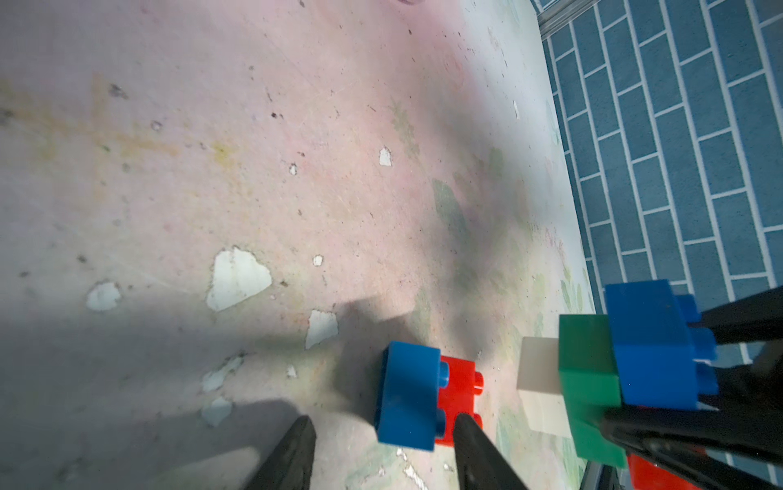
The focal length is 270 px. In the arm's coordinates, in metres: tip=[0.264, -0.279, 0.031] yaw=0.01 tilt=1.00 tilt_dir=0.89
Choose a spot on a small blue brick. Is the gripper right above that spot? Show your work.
Small blue brick: at (656, 344)
Going straight down, the gripper lands at: (348, 408)
Gap right in the image ≈ 0.055 m
Gap up in the image ≈ 0.023 m
Image right, in the arm's axes = (cos(yaw), sin(yaw)) = (cos(0.01), sin(0.01)) = (1.000, 0.010)
Image up, in the arm's axes = (-sin(yaw), cos(yaw)) = (-0.010, 1.000)
Move = gap right * image right + gap up * image up = 0.055 * (1.000, 0.010) + 0.023 * (-0.010, 1.000) = (0.055, 0.024) m
New position = tip + move = (0.264, -0.279) + (0.055, 0.024) = (0.319, -0.255) m
Length of the move = sqrt(0.055^2 + 0.024^2) = 0.060 m
Lined up (within 0.02 m)? 0.060 >= 0.02, so no
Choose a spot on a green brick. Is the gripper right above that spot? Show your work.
Green brick: at (588, 366)
Going straight down, the gripper lands at: (348, 408)
Gap right in the image ≈ 0.062 m
Gap up in the image ≈ 0.014 m
Image right, in the arm's axes = (cos(yaw), sin(yaw)) = (cos(0.01), sin(0.01)) = (1.000, 0.010)
Image up, in the arm's axes = (-sin(yaw), cos(yaw)) = (-0.010, 1.000)
Move = gap right * image right + gap up * image up = 0.062 * (1.000, 0.010) + 0.014 * (-0.010, 1.000) = (0.062, 0.015) m
New position = tip + move = (0.264, -0.279) + (0.062, 0.015) = (0.326, -0.264) m
Length of the move = sqrt(0.062^2 + 0.015^2) = 0.064 m
Lined up (within 0.02 m)? 0.064 >= 0.02, so no
